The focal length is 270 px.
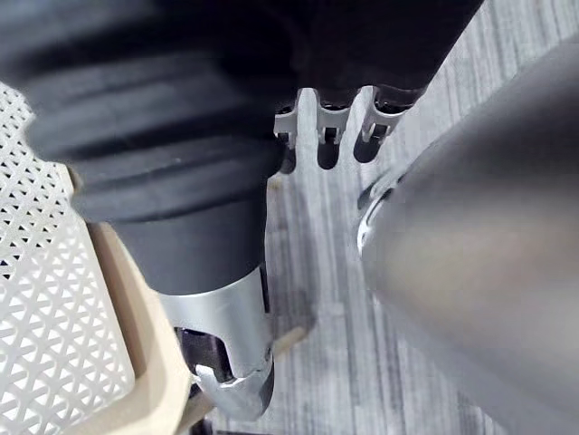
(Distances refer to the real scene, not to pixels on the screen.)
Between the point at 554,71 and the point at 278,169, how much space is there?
0.07 m

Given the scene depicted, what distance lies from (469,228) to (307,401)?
647 mm

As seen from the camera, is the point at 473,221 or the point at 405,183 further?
the point at 405,183

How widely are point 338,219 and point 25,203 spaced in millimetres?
504

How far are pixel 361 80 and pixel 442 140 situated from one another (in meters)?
0.03

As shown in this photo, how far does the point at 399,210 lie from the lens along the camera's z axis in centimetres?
9.2

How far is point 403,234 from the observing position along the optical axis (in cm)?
8.6

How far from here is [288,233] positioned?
2.089 feet

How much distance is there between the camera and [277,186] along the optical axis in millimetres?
652

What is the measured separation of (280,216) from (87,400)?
19.52 inches

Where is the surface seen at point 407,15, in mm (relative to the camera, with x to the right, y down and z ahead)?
(32, -53, 68)

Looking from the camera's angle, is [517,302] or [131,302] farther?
[131,302]

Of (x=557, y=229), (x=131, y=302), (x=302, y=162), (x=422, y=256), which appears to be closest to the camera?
(x=557, y=229)

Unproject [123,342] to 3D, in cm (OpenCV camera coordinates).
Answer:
(-13.2, 9.6, 23.0)

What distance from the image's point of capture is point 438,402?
51.3cm

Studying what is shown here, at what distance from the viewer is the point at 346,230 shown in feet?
1.94

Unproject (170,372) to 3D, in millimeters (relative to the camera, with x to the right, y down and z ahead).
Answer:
(-96, 127, 239)

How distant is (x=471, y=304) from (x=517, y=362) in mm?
15

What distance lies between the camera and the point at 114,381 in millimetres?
221

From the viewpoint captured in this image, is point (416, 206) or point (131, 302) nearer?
point (416, 206)

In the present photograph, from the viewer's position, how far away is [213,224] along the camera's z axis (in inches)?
2.24

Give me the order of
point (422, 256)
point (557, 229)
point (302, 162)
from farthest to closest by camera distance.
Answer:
point (302, 162) > point (422, 256) > point (557, 229)

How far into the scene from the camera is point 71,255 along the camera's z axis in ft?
0.71
